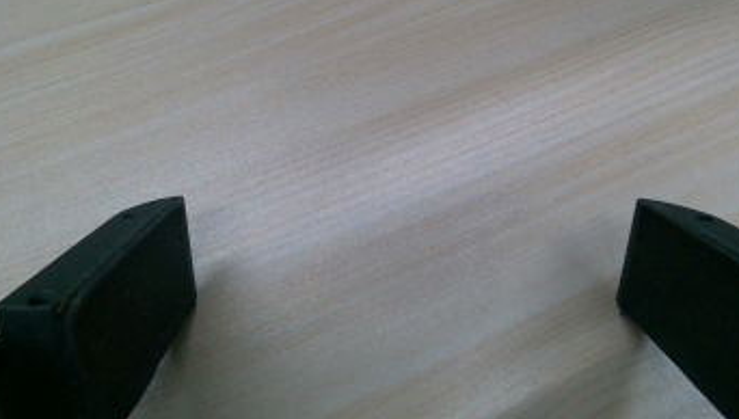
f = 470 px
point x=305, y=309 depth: 9.8 cm
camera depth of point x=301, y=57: 12.7 cm
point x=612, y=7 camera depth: 13.7 cm
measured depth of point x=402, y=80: 12.4 cm
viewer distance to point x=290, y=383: 9.2 cm
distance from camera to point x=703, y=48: 13.0 cm
